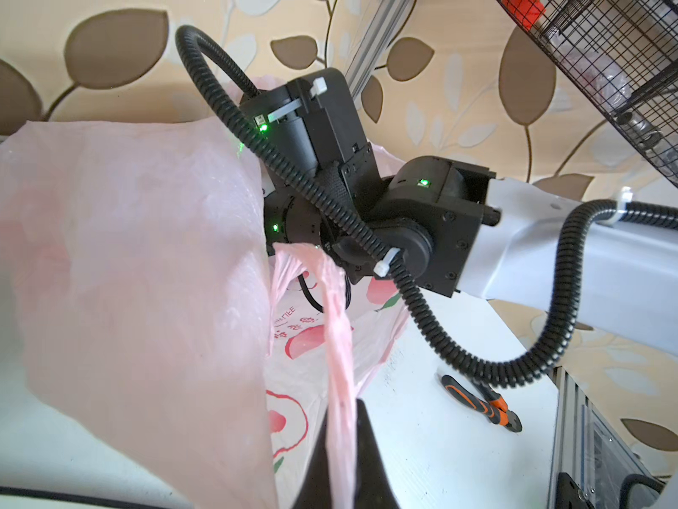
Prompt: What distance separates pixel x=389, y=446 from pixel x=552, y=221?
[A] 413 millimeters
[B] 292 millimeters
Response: B

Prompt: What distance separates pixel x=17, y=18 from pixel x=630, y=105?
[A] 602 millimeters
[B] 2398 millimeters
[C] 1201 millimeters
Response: A

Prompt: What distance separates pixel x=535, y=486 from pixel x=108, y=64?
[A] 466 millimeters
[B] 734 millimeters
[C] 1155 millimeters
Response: B

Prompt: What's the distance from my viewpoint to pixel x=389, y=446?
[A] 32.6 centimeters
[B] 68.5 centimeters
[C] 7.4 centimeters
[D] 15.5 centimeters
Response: A

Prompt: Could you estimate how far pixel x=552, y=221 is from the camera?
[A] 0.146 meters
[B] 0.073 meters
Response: A

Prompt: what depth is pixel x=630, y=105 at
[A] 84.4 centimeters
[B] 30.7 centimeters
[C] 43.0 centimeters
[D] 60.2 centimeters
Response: B

